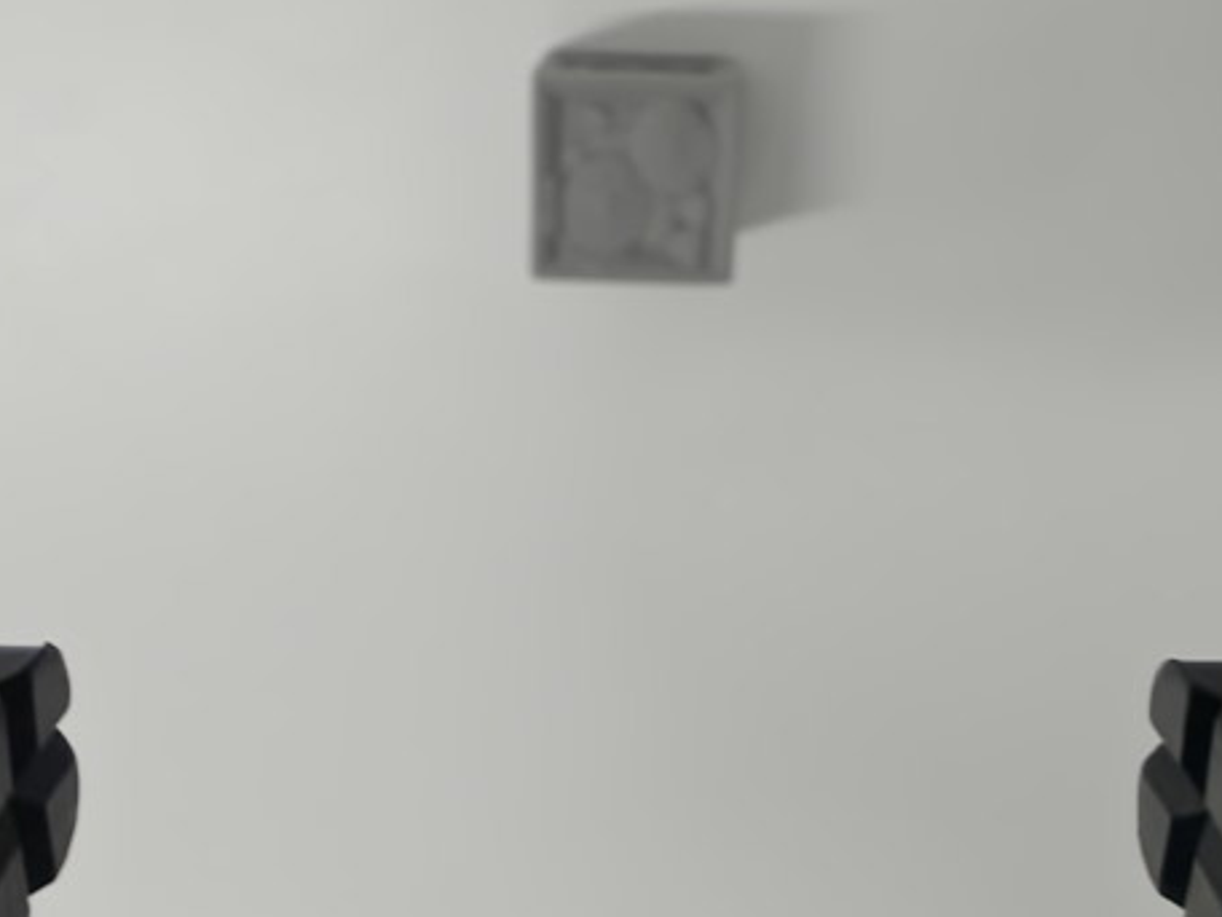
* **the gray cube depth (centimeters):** 35
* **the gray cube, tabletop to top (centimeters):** 5
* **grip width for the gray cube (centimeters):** 5
